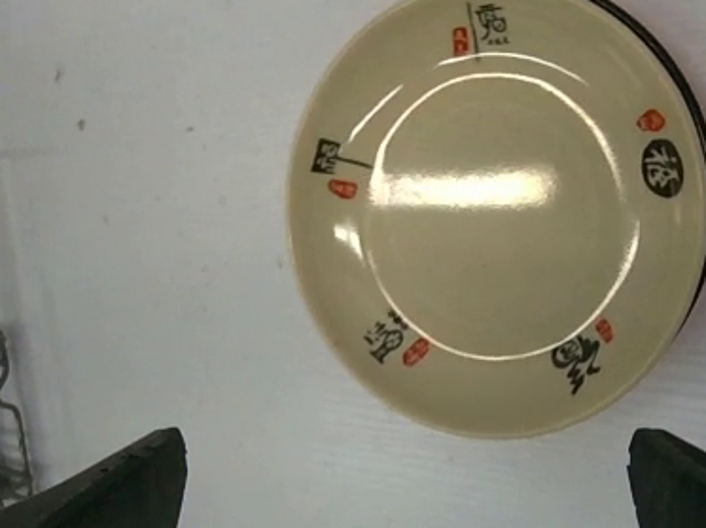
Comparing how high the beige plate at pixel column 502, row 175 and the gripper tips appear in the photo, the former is higher.
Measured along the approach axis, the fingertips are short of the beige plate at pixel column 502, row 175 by 12.7 centimeters.
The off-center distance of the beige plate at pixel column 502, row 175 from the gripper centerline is 3.4 centimeters right.
